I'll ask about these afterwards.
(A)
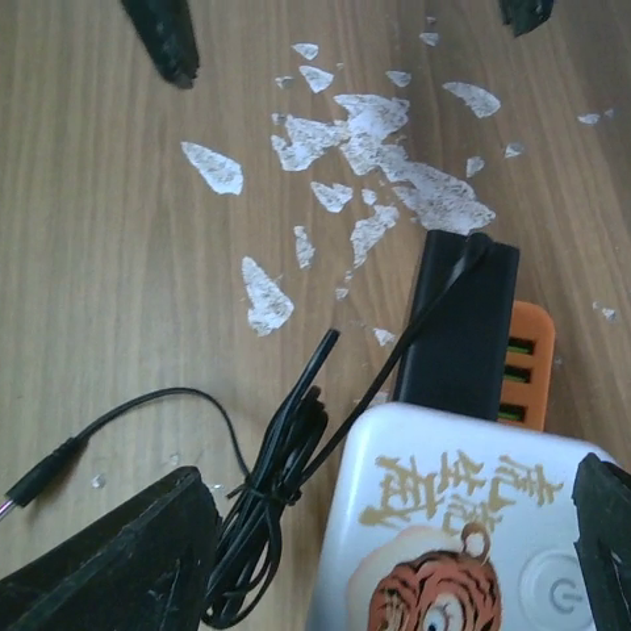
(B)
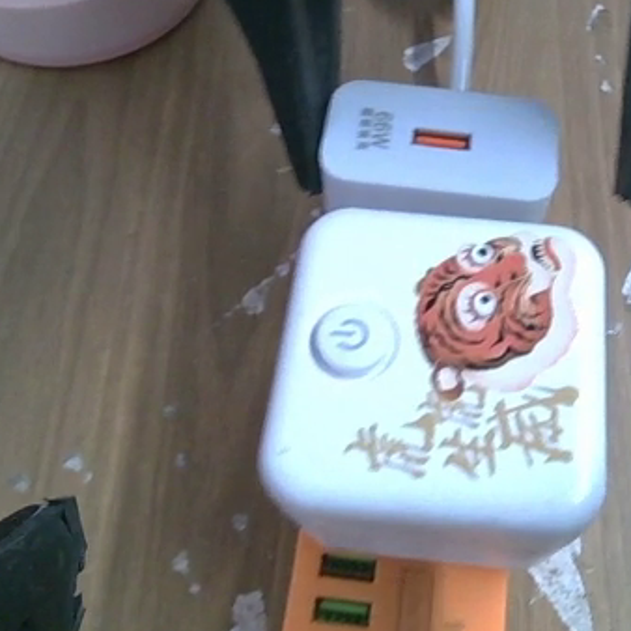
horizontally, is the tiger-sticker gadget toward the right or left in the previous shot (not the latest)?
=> Right
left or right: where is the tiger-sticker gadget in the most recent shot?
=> Right
